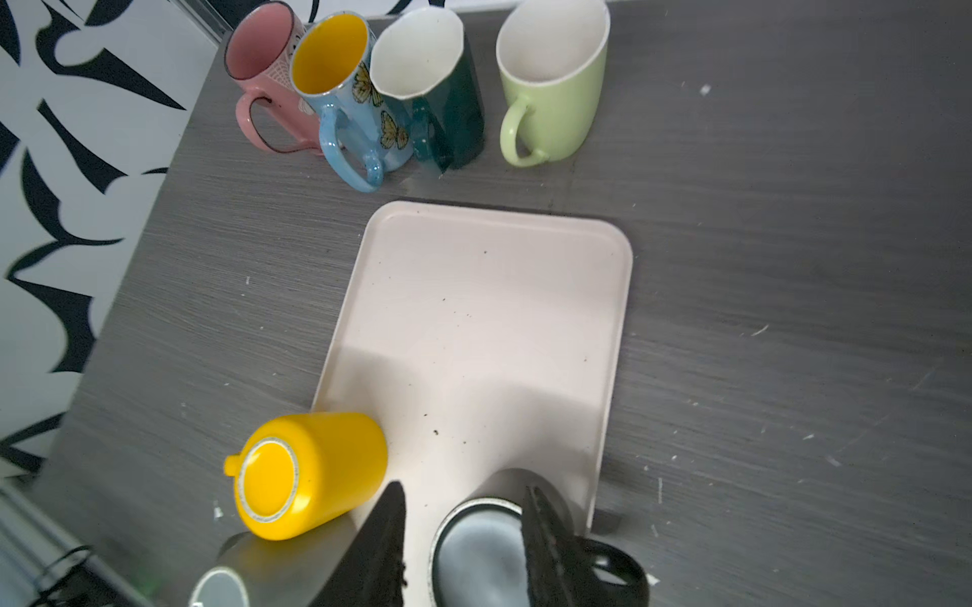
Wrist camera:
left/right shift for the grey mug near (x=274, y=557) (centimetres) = 13 left
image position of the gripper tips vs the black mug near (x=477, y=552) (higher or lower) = higher
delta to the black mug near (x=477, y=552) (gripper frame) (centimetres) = 1 right, 11 down, 5 forward
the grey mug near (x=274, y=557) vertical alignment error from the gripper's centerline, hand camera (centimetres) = 18 down
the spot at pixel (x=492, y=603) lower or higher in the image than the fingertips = lower
